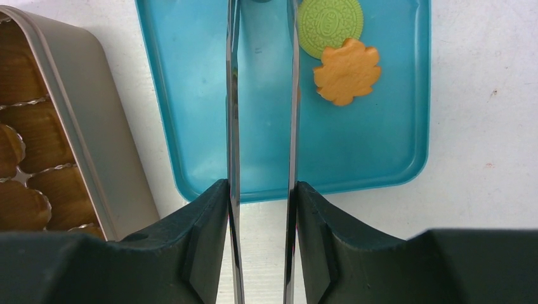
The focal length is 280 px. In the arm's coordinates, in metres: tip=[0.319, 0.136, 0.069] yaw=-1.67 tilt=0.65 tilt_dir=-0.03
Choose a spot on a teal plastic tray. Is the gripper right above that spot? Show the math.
Teal plastic tray: pixel (363, 139)
Where the gripper would land: (267, 158)
Offset right in the image ≈ 0.071 m
Offset up in the image ≈ 0.015 m
Image right, in the arm's axes = (cos(yaw), sin(yaw)) = (cos(-1.67), sin(-1.67)) = (-0.099, -0.995)
Image up, in the arm's axes = (-sin(yaw), cos(yaw)) = (0.995, -0.099)
Move = offset right × image right + offset up × image up = 0.071 × (-0.099, -0.995) + 0.015 × (0.995, -0.099) = (0.008, -0.072) m
Target = tip + move = (0.319, 0.136) + (0.008, -0.072) = (0.327, 0.064) m
Distance to move = √(0.008² + (-0.072)²) = 0.072 m
Lined up (within 0.02 m)? 0.072 ≥ 0.02, so no
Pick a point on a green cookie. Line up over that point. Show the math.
Green cookie: pixel (331, 18)
Where the gripper would land: (267, 158)
Offset right in the image ≈ 0.041 m
Offset up in the image ≈ 0.095 m
Image right, in the arm's axes = (cos(yaw), sin(yaw)) = (cos(-1.67), sin(-1.67)) = (-0.099, -0.995)
Image up, in the arm's axes = (-sin(yaw), cos(yaw)) = (0.995, -0.099)
Move = offset right × image right + offset up × image up = 0.041 × (-0.099, -0.995) + 0.095 × (0.995, -0.099) = (0.090, -0.050) m
Target = tip + move = (0.319, 0.136) + (0.090, -0.050) = (0.409, 0.086) m
Distance to move = √(0.090² + (-0.050)²) = 0.103 m
Lined up before moving (within 0.02 m)? 0.103 ≥ 0.02, so no
